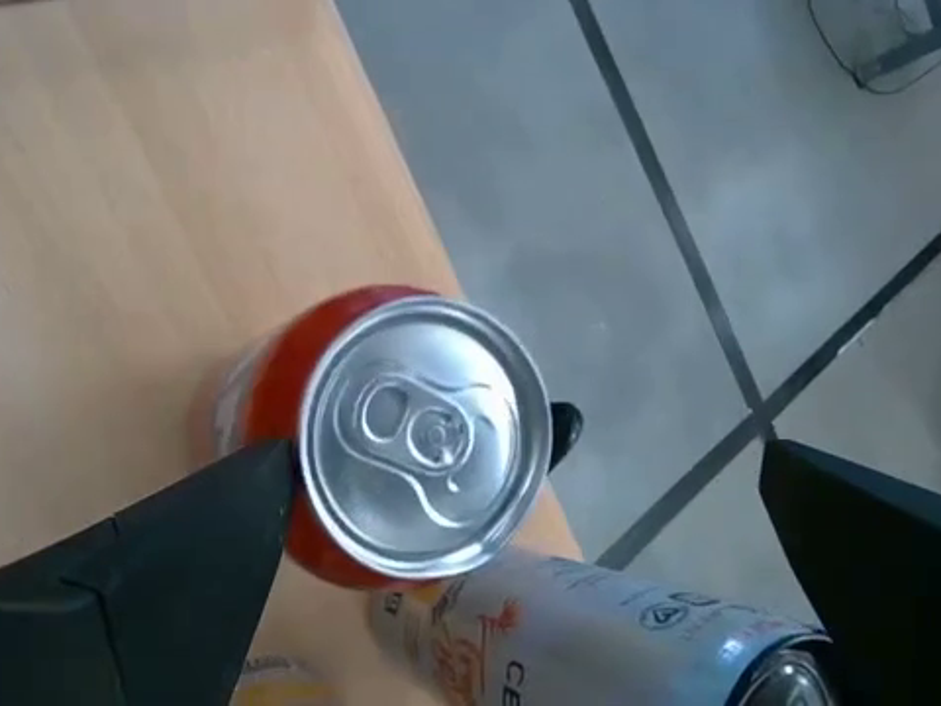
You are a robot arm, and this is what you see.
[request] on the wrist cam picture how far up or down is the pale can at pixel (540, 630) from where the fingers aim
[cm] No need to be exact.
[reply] Down 6 centimeters.
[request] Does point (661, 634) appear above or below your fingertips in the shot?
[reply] Below.
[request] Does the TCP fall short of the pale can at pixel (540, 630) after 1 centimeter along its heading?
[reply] Yes.
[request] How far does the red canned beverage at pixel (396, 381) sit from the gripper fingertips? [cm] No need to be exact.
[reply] Approximately 3 centimeters.
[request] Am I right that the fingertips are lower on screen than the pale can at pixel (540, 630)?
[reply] No.
